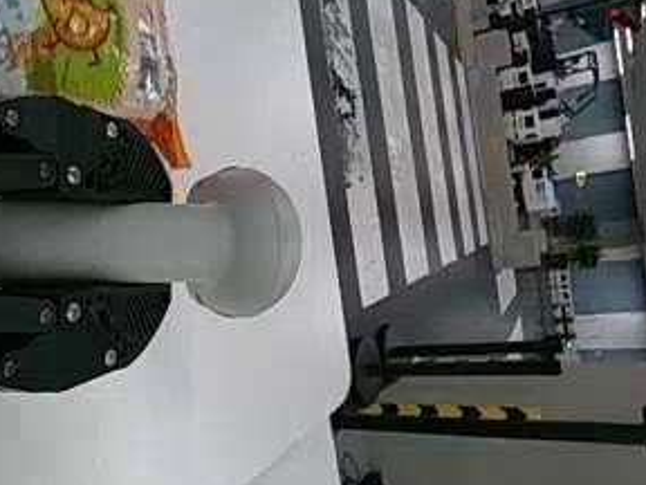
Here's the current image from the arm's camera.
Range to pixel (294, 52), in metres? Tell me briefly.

0.6 m, roughly.

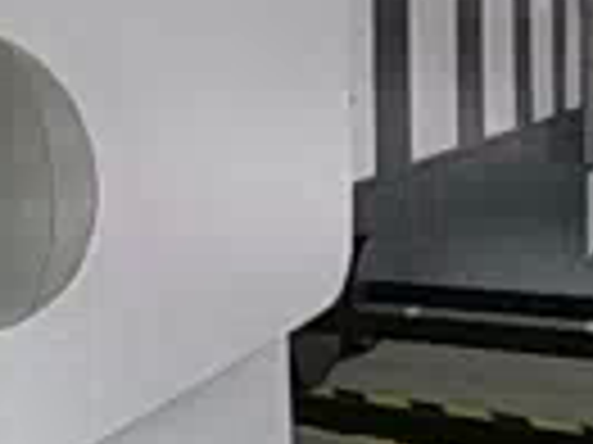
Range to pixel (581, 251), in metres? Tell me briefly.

6.3 m, roughly.

